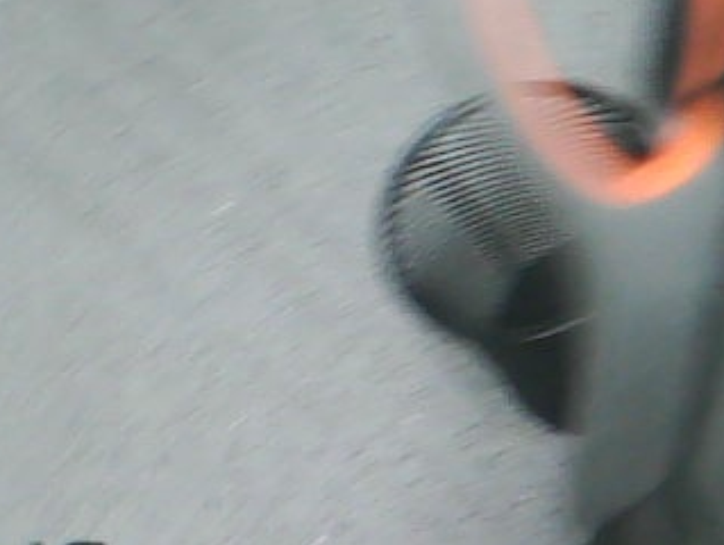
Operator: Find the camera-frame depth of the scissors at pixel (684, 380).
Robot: Around 14 centimeters.
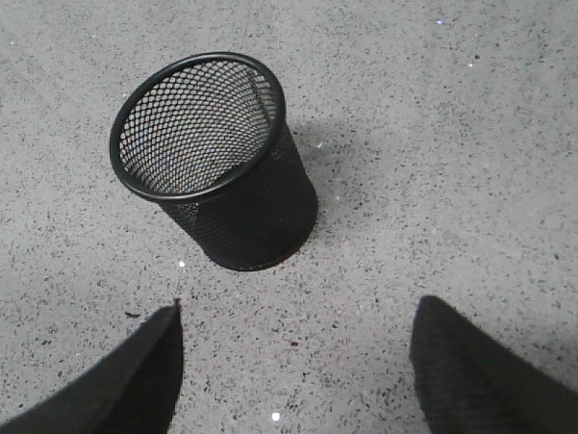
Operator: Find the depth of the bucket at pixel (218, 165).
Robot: Around 31 centimeters.
